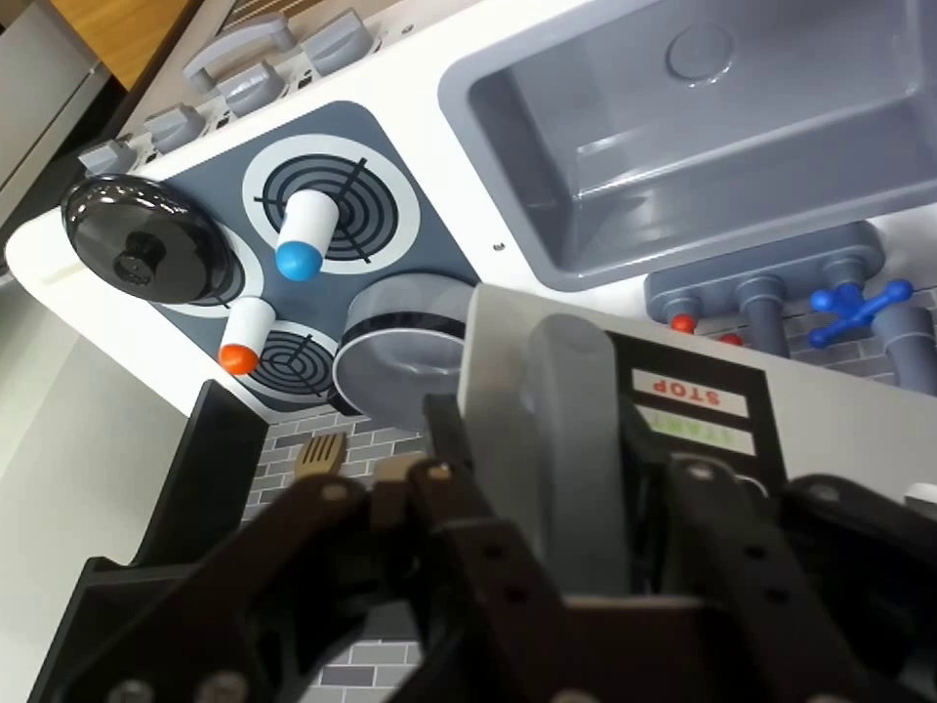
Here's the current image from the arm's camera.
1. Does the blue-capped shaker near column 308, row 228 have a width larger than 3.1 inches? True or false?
false
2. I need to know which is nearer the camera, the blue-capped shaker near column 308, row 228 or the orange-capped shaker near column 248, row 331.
the blue-capped shaker
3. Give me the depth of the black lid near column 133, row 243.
around 0.505 metres
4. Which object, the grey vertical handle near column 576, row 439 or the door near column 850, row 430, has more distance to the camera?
the door
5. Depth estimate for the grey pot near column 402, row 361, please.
around 0.586 metres
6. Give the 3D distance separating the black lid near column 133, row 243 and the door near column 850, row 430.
around 0.449 metres
